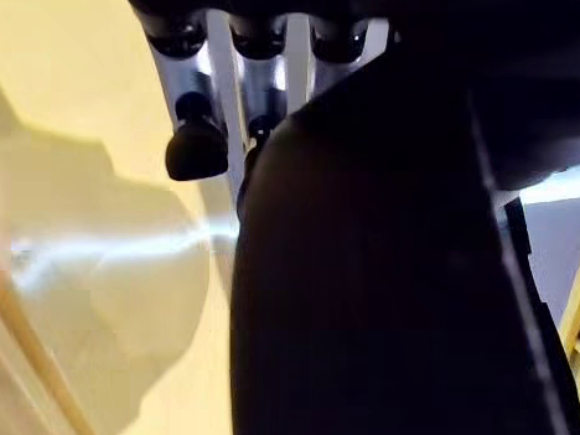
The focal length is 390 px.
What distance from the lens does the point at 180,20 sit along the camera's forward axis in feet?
0.298

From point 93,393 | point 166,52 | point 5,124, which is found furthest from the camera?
point 93,393

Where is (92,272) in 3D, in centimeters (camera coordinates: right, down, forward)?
(-9.0, 2.5, 17.8)

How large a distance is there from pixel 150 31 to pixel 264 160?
4.8 cm

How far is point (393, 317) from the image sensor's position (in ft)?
0.182

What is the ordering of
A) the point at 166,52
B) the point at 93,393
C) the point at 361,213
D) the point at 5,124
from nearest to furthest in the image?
the point at 361,213 → the point at 166,52 → the point at 5,124 → the point at 93,393

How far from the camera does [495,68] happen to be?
59 mm

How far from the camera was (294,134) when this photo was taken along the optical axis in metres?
0.074

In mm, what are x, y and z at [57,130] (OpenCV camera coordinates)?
(-94, -35, 163)

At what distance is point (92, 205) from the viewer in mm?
180

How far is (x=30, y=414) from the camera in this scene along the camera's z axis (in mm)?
159

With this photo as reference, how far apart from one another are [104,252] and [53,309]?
0.121 ft

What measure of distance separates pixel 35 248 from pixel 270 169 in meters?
0.122

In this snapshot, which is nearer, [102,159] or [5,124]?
[5,124]

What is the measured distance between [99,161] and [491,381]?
18.4cm

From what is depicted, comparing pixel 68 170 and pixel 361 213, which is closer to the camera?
pixel 361 213

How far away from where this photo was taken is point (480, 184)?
2.43 inches

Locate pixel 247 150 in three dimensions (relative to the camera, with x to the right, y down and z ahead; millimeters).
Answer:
(-14, -21, 126)

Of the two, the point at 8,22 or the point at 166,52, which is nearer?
the point at 166,52

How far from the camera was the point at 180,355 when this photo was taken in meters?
0.261

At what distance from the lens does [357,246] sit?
0.199 feet

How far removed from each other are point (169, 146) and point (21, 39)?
0.271ft

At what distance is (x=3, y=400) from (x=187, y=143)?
5.14 inches
